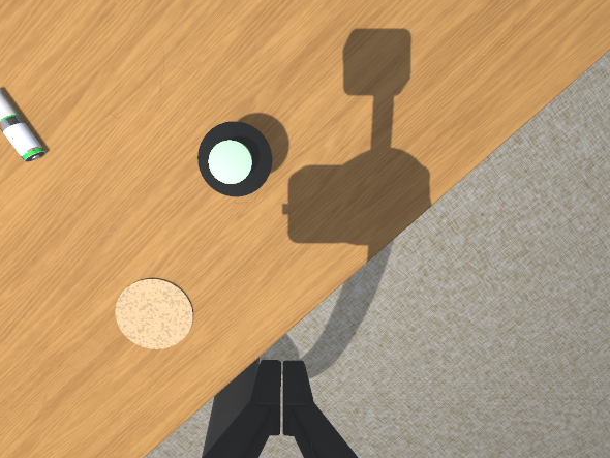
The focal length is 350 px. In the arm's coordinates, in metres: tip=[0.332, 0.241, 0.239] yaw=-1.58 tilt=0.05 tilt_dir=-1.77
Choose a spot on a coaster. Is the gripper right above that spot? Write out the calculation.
Coaster: at (154, 313)
Where the gripper would land: (272, 232)
Error right in the picture ≈ -0.136 m
Error up in the picture ≈ -0.095 m
Picture right, in the arm's axes = (cos(yaw), sin(yaw)) = (cos(-1.58), sin(-1.58)) = (-0.009, -1.000)
Picture up, in the arm's axes = (-sin(yaw), cos(yaw)) = (1.000, -0.009)
Move = error right · picture right + error up · picture up = -0.136 · (-0.009, -1.000) + (-0.095) · (1.000, -0.009) = (-0.094, 0.137) m
Target = tip + move = (0.332, 0.241) + (-0.094, 0.137) = (0.238, 0.378) m
Length of the move = √((-0.094)² + 0.137²) = 0.166 m
Lined up (within 0.02 m)? 0.166 ≥ 0.02, so no
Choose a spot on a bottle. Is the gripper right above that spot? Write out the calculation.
Bottle: at (235, 158)
Where the gripper would land: (272, 232)
Error right in the picture ≈ -0.029 m
Error up in the picture ≈ 0.085 m
Picture right, in the arm's axes = (cos(yaw), sin(yaw)) = (cos(-1.58), sin(-1.58)) = (-0.009, -1.000)
Picture up, in the arm's axes = (-sin(yaw), cos(yaw)) = (1.000, -0.009)
Move = error right · picture right + error up · picture up = -0.029 · (-0.009, -1.000) + 0.085 · (1.000, -0.009) = (0.085, 0.028) m
Target = tip + move = (0.332, 0.241) + (0.085, 0.028) = (0.417, 0.269) m
Length of the move = √(0.085² + 0.028²) = 0.089 m
Lined up (within 0.02 m)? 0.089 ≥ 0.02, so no
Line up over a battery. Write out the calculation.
Battery: at (10, 123)
Where the gripper would land: (272, 232)
Error right in the picture ≈ -0.251 m
Error up in the picture ≈ 0.113 m
Picture right, in the arm's axes = (cos(yaw), sin(yaw)) = (cos(-1.58), sin(-1.58)) = (-0.009, -1.000)
Picture up, in the arm's axes = (-sin(yaw), cos(yaw)) = (1.000, -0.009)
Move = error right · picture right + error up · picture up = -0.251 · (-0.009, -1.000) + 0.113 · (1.000, -0.009) = (0.115, 0.250) m
Target = tip + move = (0.332, 0.241) + (0.115, 0.250) = (0.447, 0.491) m
Length of the move = √(0.115² + 0.250²) = 0.275 m
Lined up before moving (within 0.02 m)? 0.275 ≥ 0.02, so no
